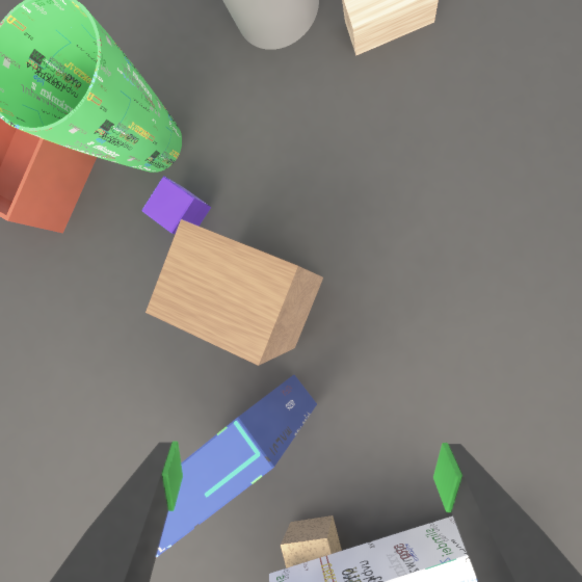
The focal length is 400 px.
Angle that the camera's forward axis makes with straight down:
13°
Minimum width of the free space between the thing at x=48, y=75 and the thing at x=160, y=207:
1.7cm
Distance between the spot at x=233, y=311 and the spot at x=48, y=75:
20.8cm
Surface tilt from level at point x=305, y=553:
0°
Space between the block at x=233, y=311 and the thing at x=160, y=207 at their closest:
3.5cm
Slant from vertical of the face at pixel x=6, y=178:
90°
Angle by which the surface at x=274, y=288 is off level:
0°
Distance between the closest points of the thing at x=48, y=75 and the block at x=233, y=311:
7.7cm
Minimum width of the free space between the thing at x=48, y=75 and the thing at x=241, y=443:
18.5cm
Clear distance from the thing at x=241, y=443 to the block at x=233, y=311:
2.0cm
